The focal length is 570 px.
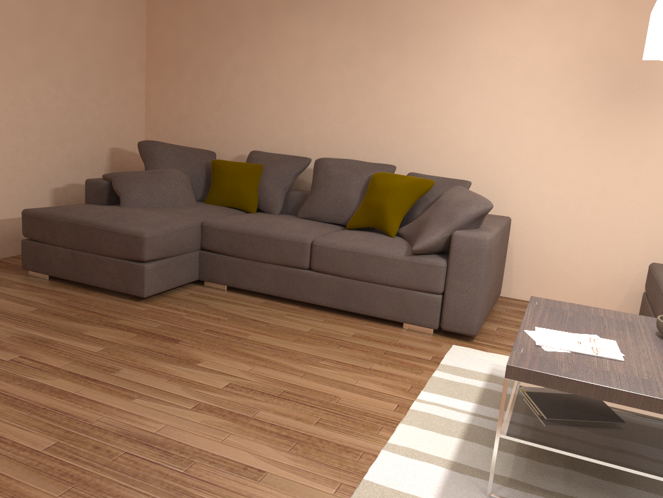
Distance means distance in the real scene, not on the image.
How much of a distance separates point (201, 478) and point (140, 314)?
2.00 m

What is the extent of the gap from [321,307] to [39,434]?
2362 mm

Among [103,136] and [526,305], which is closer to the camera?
[526,305]

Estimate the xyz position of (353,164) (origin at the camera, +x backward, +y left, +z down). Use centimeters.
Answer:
(-507, -19, -75)

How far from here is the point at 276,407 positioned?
2.84m

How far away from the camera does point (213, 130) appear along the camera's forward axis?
618 cm

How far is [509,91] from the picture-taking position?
16.2 feet

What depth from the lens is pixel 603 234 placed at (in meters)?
4.82

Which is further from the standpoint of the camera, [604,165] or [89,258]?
[604,165]

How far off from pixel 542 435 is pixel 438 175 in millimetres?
3373

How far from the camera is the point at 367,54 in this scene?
538 cm

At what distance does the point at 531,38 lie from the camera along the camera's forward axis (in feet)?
15.7

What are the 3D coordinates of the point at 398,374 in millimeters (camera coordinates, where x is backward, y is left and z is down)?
(-3348, -391, 731)

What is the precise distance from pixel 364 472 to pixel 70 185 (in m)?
4.58

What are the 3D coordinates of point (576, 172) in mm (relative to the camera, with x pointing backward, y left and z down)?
(-4825, -2059, -639)

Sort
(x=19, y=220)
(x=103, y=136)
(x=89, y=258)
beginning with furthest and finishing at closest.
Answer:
(x=103, y=136) > (x=19, y=220) > (x=89, y=258)

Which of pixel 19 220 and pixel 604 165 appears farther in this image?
pixel 19 220

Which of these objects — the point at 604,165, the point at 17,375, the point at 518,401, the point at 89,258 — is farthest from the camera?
the point at 604,165

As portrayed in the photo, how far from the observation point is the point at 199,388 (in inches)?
117

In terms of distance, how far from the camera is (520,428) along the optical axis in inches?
89.4

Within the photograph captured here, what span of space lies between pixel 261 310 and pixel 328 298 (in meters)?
0.51

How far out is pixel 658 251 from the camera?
4.68 metres

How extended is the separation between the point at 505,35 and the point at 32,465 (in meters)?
4.58
